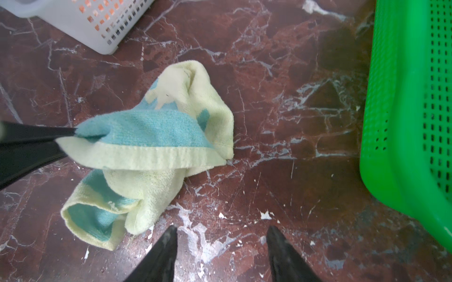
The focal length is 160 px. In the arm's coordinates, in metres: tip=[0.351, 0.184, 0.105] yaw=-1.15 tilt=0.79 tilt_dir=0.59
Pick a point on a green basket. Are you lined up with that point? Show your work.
Green basket: at (405, 162)
Spot straight below the gripper: (232, 214)
Offset right in the image ≈ 0.106 m
Offset up in the image ≈ 0.036 m
Image right, in the arm's axes = (cos(yaw), sin(yaw)) = (cos(-1.15), sin(-1.15)) = (0.408, -0.913)
Image up, in the arm's axes = (-sin(yaw), cos(yaw)) = (0.913, 0.408)
Move = offset right × image right + offset up × image up = 0.106 × (0.408, -0.913) + 0.036 × (0.913, 0.408) = (0.076, -0.082) m
Goal = tip + move = (0.351, 0.184) + (0.076, -0.082) = (0.427, 0.102) m
Length of the move = √(0.076² + (-0.082)²) = 0.112 m
Lined up (within 0.02 m)? 0.112 ≥ 0.02, so no
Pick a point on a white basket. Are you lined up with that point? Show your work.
White basket: at (98, 21)
Spot straight below the gripper: (232, 214)
Offset right in the image ≈ -0.179 m
Offset up in the image ≈ 0.242 m
Image right, in the arm's axes = (cos(yaw), sin(yaw)) = (cos(-1.15), sin(-1.15)) = (0.408, -0.913)
Image up, in the arm's axes = (-sin(yaw), cos(yaw)) = (0.913, 0.408)
Move = offset right × image right + offset up × image up = -0.179 × (0.408, -0.913) + 0.242 × (0.913, 0.408) = (0.148, 0.262) m
Goal = tip + move = (0.351, 0.184) + (0.148, 0.262) = (0.499, 0.446) m
Length of the move = √(0.148² + 0.262²) = 0.301 m
Lined up (within 0.02 m)? 0.301 ≥ 0.02, so no
